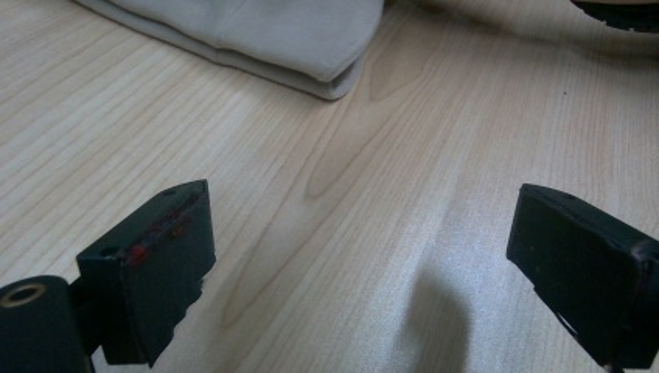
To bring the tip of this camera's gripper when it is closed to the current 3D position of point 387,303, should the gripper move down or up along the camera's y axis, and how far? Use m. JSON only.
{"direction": "down", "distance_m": 0.030}

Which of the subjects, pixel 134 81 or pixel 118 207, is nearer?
pixel 118 207

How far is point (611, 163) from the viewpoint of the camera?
0.484 ft

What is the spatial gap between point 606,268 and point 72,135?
169 mm

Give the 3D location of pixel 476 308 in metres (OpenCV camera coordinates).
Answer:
(0.048, 0.040, 0.109)

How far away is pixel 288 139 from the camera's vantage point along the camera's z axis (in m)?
0.138

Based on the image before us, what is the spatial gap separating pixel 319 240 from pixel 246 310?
0.106 feet

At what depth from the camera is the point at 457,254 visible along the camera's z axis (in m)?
0.119

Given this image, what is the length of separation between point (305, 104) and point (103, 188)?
84 millimetres

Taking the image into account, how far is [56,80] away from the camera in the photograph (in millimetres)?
144

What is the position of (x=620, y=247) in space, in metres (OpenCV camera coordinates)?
(0.053, 0.011, 0.061)

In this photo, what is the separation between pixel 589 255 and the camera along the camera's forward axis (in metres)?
0.067

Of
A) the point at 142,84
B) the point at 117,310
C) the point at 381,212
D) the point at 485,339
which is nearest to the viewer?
the point at 117,310

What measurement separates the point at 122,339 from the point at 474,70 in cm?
18.0

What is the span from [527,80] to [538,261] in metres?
0.127

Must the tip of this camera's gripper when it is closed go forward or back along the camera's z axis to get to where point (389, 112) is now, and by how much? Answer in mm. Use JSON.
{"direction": "forward", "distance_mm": 37}

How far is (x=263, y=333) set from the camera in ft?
0.327

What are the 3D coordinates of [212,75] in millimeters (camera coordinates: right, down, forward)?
(-54, -51, 153)

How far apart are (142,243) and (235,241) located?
52mm

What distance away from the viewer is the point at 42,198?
0.378ft

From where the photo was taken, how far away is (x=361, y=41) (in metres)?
0.156

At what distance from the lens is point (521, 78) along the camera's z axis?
17.2cm

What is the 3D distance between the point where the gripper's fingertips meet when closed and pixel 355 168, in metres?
0.025

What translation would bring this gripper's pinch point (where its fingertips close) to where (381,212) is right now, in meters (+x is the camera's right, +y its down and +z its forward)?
(0.009, 0.002, 0.011)

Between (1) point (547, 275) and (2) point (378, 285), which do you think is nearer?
(1) point (547, 275)

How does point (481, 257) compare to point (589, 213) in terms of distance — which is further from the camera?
point (481, 257)

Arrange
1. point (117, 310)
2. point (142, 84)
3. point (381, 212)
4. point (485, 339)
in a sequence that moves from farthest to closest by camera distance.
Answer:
point (142, 84) → point (381, 212) → point (485, 339) → point (117, 310)
